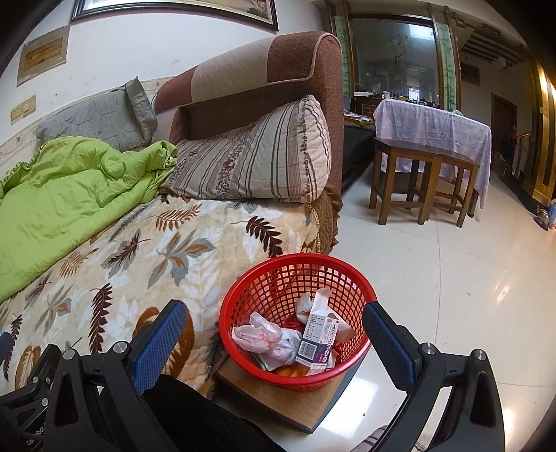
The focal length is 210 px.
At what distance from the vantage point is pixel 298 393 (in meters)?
0.309

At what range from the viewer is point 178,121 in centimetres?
84.0

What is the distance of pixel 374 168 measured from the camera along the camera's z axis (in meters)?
1.197

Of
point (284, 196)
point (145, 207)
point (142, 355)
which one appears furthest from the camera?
point (145, 207)

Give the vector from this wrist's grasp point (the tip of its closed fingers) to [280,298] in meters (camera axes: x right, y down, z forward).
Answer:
(0.011, 0.067, 0.243)

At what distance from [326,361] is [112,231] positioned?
68.3 cm

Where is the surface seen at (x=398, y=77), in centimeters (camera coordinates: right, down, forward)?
(186.8, -245.5, 208.9)

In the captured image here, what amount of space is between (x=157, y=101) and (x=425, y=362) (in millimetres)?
1382

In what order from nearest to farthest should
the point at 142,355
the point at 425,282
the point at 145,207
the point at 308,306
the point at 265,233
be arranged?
the point at 142,355, the point at 308,306, the point at 265,233, the point at 145,207, the point at 425,282

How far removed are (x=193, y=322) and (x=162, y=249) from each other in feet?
0.700

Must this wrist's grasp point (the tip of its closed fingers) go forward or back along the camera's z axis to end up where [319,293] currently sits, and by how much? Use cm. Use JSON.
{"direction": "forward", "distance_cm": 18.0}

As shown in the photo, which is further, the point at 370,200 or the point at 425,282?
the point at 370,200

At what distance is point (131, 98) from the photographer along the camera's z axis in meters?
0.667

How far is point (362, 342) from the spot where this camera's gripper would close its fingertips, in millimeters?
142

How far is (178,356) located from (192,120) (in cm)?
100.0

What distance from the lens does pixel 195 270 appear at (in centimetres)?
36.5

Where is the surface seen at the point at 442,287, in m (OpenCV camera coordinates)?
(0.774, 0.216, 0.740)

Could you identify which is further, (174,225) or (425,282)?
(425,282)

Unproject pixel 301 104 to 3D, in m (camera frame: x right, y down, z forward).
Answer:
(0.076, -0.378, 0.503)

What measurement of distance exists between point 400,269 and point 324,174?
667 millimetres

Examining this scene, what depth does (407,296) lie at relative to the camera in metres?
0.748

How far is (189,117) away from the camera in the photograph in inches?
34.16

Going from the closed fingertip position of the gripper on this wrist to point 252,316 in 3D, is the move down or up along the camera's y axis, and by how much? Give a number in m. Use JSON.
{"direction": "down", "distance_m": 0.062}

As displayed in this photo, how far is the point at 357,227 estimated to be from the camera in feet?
3.880

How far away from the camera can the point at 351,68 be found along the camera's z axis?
7.249 ft

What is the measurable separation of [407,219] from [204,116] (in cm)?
133.0
